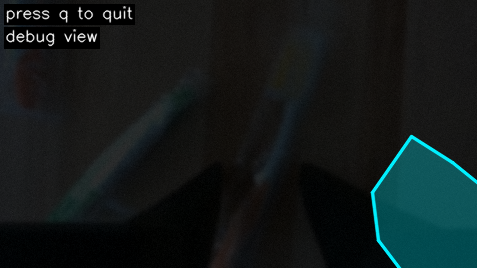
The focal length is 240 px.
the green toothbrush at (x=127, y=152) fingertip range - 59 millimeters.
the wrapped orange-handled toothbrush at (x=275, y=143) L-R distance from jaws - 4 millimeters right.
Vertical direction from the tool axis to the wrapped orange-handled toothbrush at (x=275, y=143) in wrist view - Up.
